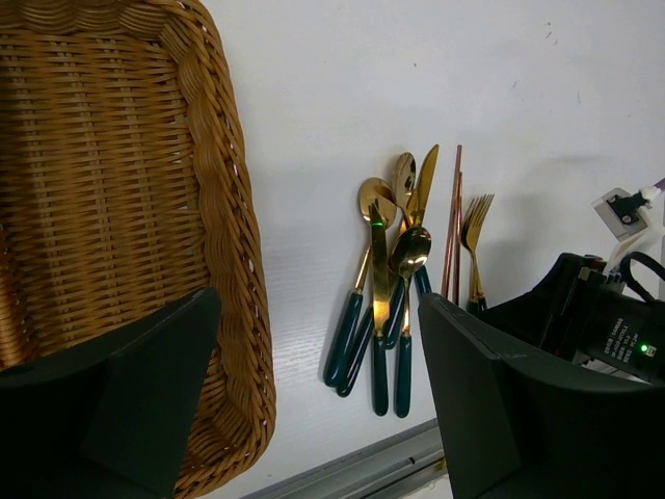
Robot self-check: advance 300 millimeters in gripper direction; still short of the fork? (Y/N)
N

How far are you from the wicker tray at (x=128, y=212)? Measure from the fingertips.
171 millimeters

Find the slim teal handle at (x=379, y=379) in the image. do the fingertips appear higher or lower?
higher

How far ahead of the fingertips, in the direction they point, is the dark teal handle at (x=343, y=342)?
78 millimeters

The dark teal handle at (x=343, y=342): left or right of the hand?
right

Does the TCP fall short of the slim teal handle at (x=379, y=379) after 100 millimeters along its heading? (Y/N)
N

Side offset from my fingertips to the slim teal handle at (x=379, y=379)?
48 millimeters to the right

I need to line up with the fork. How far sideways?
153 millimeters to the right

